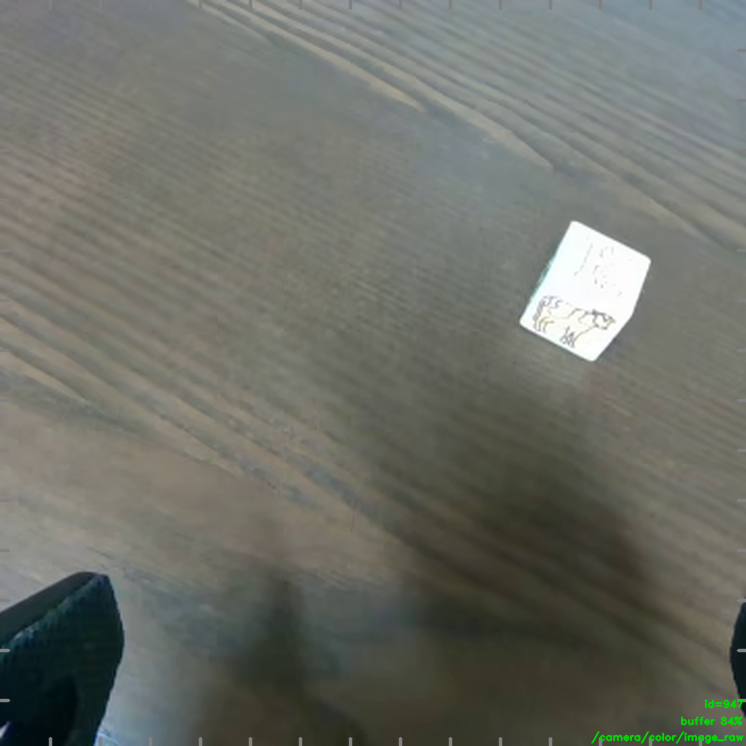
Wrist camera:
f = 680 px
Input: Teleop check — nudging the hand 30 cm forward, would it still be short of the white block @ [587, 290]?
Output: no
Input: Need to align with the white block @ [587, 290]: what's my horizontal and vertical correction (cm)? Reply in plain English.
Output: Move the gripper 5.4 cm right and 0.0 cm up.
